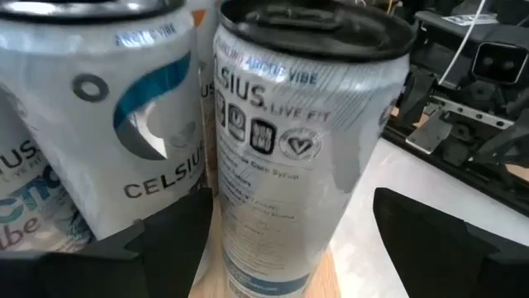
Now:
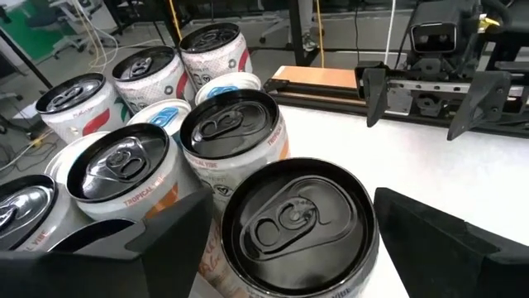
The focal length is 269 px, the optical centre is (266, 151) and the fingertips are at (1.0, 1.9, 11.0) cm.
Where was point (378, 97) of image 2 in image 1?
[417, 101]
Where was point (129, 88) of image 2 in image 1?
out of view
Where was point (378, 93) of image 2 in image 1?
[418, 98]
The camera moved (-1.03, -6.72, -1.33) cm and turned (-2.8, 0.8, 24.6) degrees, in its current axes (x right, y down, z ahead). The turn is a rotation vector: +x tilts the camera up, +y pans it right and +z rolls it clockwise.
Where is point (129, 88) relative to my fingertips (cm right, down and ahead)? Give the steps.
Match in image 1: out of view, so can't triangulate
Depth ≈ 21.0 cm
Right of the camera ≈ -10.9 cm
Down from the camera ≈ -5.0 cm
Offset = (right, down, depth) − fingertips = (-10.9, -5.0, 21.0) − (1.0, 1.9, 11.0) = (-11.9, -6.9, 10.0) cm
Is that point where the fingertips would close? no
